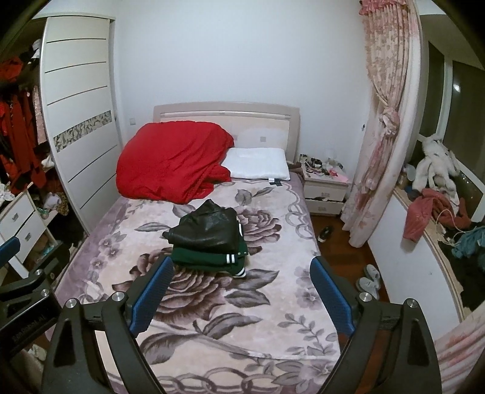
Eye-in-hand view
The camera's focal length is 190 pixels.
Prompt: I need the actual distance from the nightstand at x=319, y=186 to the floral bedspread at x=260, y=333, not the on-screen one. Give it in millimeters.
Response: 1370

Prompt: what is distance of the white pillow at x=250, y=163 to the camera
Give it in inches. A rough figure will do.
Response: 62

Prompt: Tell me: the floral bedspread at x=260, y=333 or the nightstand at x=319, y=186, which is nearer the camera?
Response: floral bedspread

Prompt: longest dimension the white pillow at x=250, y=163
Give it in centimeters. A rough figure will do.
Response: 56

